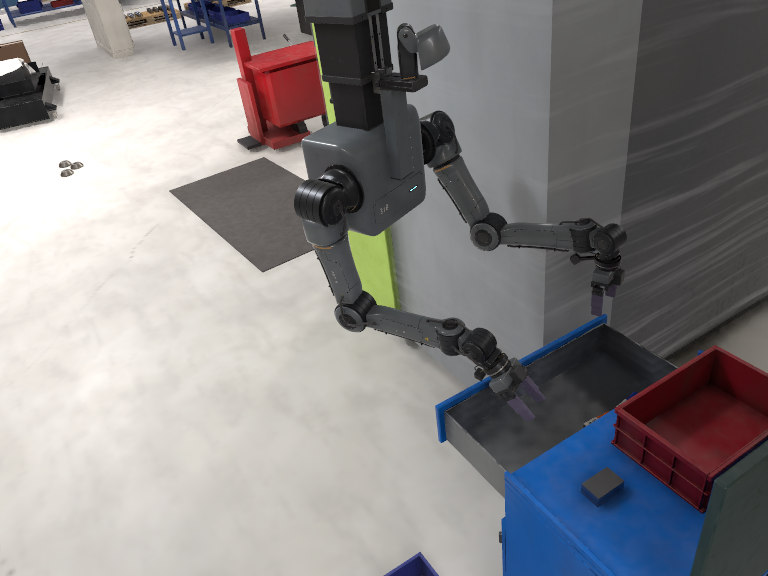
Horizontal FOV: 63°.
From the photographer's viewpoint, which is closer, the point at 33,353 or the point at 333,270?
the point at 333,270

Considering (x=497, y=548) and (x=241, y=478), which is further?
(x=241, y=478)

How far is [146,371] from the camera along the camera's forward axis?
330.0 centimetres

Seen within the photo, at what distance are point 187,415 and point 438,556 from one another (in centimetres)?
140.1

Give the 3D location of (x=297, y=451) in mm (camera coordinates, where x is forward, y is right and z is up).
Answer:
(2714, -374, -706)

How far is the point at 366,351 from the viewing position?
3.219 m

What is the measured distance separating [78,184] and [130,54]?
5.459 metres

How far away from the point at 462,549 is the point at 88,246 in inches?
142.37

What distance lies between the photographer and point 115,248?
178.03 inches

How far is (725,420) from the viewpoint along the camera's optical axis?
1.534 m

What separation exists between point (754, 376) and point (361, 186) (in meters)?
1.055

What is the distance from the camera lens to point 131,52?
10.129 metres

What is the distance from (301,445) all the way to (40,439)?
1.284 m

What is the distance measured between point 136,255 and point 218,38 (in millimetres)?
7271

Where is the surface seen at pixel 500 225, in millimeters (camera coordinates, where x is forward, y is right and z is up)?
(1863, 345, 185)

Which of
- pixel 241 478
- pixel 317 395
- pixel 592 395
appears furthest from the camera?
pixel 317 395

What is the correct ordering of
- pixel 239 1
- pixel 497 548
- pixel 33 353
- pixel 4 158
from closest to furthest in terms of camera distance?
1. pixel 497 548
2. pixel 33 353
3. pixel 4 158
4. pixel 239 1

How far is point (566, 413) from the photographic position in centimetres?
182.7

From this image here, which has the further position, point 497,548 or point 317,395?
point 317,395

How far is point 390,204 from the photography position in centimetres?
168.0

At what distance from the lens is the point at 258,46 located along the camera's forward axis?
31.340ft

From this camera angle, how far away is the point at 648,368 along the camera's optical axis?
1.873 metres

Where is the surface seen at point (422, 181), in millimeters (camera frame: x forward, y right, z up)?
(1773, 109, 301)
